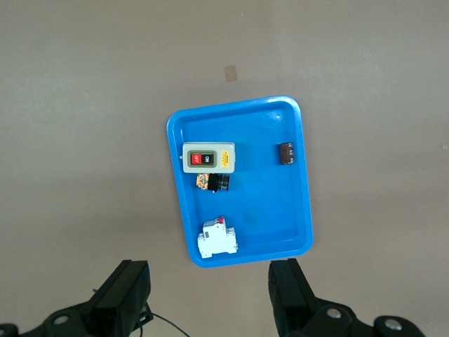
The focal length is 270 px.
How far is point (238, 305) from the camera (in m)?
0.626
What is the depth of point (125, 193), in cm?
58.1
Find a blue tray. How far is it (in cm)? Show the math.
Location: (265, 203)
Edges: (231, 103), (252, 261)
Span in pixels = √((252 - 231)² + (261 - 103)²) = 159 px
True span ≈ 32.8 cm
Distance from the camera = focal length · true span / span in pixels = 270 · 32.8 / 159 = 55.7 cm
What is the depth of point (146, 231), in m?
0.595
